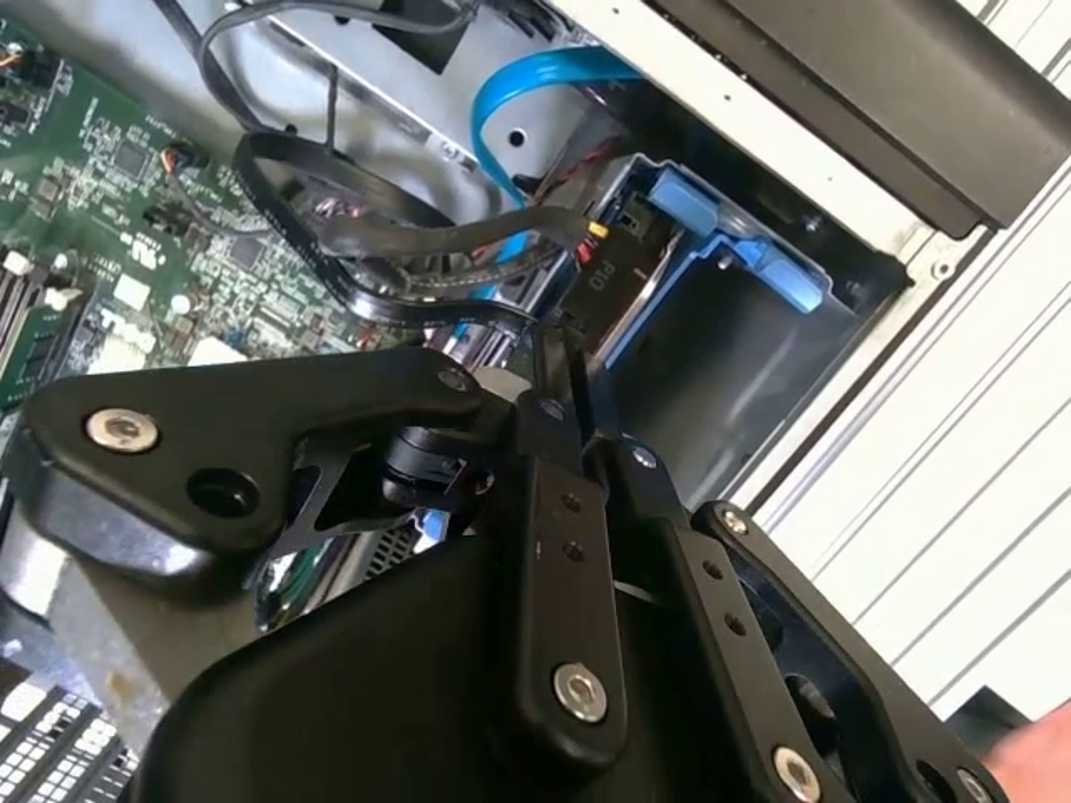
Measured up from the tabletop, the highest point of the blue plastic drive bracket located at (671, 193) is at 15.5 cm.
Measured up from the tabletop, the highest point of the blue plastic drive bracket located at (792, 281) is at 15.8 cm.
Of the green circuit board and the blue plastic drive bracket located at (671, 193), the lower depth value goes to the blue plastic drive bracket.
